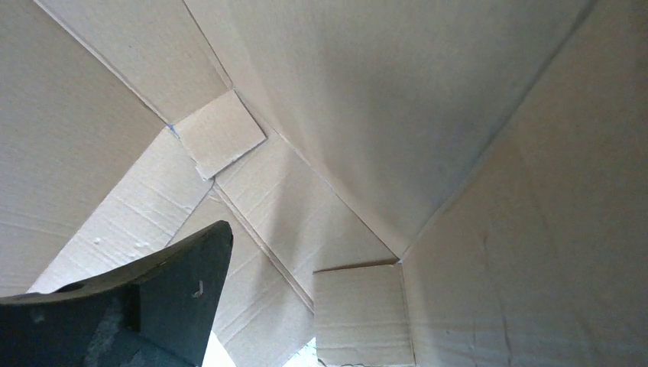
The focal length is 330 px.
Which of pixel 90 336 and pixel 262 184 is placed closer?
pixel 90 336

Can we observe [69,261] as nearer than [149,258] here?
No

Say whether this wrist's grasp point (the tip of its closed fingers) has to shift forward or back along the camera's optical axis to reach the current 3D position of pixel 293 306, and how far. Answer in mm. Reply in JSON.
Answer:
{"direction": "forward", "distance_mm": 55}

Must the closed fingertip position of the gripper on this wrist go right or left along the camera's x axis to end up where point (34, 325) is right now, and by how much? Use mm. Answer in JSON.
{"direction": "left", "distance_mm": 44}

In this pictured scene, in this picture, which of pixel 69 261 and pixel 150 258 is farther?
pixel 69 261

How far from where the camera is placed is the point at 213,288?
12.5 cm

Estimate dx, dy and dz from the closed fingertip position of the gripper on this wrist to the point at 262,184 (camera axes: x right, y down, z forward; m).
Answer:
(-0.042, -0.020, 0.072)

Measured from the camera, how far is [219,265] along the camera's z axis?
0.132 meters

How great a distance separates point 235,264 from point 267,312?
36 mm

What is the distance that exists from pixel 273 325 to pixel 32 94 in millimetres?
179

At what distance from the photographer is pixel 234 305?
0.665 ft

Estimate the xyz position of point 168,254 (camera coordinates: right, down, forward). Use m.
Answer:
(-0.049, 0.021, 0.101)

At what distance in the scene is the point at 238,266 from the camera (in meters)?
0.208

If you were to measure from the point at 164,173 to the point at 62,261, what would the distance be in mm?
87

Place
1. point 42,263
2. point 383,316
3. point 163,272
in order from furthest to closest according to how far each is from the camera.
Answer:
point 42,263
point 383,316
point 163,272

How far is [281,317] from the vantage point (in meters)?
0.203

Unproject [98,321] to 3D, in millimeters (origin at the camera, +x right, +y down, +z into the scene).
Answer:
(-44, 26, 63)

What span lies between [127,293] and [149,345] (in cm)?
1.7

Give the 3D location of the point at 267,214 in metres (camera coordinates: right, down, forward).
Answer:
(-0.039, 0.018, 0.217)

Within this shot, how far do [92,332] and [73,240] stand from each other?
202 mm

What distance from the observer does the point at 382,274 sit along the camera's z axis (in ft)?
0.633

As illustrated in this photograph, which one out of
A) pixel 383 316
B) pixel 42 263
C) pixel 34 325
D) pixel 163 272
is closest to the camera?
pixel 34 325

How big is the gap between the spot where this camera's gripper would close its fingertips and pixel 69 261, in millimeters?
184

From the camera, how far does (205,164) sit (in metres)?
0.221

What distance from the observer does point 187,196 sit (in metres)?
0.221

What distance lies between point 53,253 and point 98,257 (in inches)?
1.18

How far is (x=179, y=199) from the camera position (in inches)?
8.69
